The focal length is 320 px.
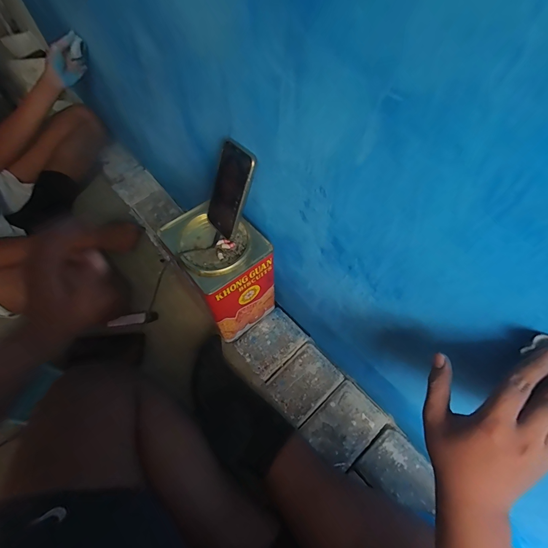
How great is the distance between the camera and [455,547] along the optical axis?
0.288 metres

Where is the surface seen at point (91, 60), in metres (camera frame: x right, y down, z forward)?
(-0.449, -0.526, 0.778)

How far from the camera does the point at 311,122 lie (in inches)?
12.58

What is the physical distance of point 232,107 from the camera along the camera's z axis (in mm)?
427

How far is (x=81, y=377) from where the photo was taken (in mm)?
530

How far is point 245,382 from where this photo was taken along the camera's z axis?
0.645 metres

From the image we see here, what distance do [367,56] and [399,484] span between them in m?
0.644

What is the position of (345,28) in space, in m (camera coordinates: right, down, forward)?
(0.054, -0.185, 0.237)

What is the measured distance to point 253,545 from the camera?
0.446m

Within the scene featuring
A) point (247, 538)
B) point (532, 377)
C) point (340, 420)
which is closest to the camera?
point (532, 377)

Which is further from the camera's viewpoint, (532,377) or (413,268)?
(413,268)

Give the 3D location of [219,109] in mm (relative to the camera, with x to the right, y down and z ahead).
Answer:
(-80, -241, 462)

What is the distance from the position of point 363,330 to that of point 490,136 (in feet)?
1.137

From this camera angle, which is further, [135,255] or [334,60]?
[135,255]

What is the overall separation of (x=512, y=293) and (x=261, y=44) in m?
0.325

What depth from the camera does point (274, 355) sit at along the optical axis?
0.675m

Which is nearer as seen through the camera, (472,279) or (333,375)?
(472,279)

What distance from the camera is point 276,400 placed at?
63.3 centimetres

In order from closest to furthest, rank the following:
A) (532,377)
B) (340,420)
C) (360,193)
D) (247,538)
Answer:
(532,377) → (360,193) → (247,538) → (340,420)

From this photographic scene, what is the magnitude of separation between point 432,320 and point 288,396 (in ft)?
1.237

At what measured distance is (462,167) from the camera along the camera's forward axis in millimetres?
228

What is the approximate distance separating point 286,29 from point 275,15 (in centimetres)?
1.6

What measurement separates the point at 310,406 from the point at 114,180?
0.893m
